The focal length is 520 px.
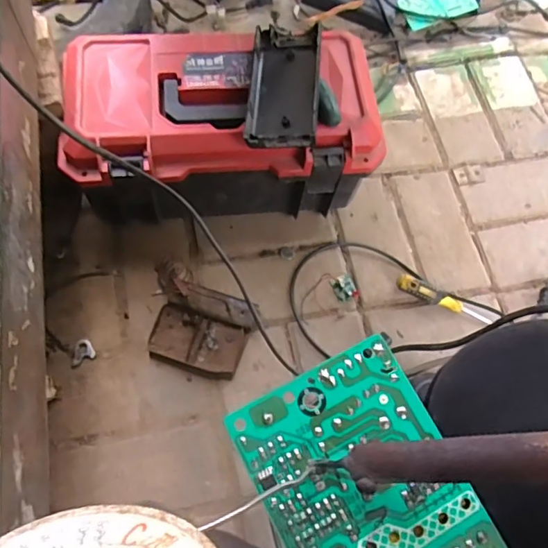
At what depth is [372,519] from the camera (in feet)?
0.581

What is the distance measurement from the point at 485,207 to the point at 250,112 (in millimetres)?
404

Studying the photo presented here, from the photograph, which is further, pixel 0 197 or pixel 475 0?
pixel 475 0

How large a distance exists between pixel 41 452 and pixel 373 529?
29.3 centimetres

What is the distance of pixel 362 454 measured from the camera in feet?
0.531

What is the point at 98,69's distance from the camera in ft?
1.907

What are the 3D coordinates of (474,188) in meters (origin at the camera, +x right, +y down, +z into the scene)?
(0.297, -0.127, 0.775)

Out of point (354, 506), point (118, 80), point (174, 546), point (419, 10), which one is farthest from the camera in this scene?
point (419, 10)

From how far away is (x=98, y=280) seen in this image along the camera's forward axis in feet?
2.189

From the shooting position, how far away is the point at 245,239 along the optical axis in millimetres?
702

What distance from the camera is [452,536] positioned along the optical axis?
6.98 inches

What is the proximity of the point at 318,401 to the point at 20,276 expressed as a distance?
0.983ft

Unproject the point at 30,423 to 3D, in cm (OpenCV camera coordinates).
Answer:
(-17.2, 10.6, 37.0)

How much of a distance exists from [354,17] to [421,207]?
36.6 cm

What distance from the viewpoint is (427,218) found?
2.460ft

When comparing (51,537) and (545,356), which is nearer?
(51,537)

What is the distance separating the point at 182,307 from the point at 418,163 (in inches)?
16.24

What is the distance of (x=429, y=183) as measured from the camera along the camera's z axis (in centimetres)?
77.2

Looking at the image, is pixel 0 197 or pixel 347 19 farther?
pixel 347 19

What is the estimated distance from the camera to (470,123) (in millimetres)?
820

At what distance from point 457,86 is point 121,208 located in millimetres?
570

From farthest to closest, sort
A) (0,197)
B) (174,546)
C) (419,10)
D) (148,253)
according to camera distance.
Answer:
(419,10)
(148,253)
(0,197)
(174,546)

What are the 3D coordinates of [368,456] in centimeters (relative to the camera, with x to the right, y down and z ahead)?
(2.9, 5.6, 16.0)
